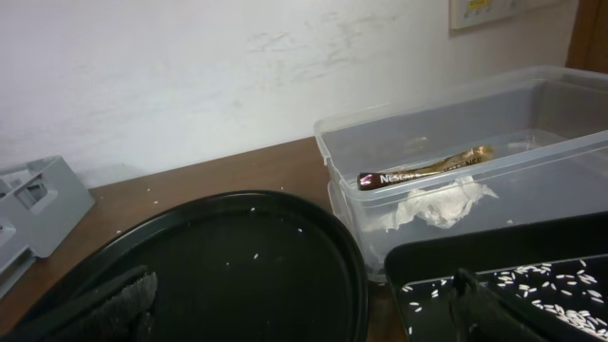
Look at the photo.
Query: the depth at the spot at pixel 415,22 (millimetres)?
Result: 560 mm
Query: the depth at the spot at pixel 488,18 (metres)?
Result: 0.563 m
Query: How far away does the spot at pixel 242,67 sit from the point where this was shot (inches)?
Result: 22.4 in
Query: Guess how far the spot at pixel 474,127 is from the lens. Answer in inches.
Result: 17.2 in
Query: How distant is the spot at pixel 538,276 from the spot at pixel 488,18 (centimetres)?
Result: 50.0 cm
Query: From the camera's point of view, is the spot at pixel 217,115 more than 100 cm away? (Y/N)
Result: N
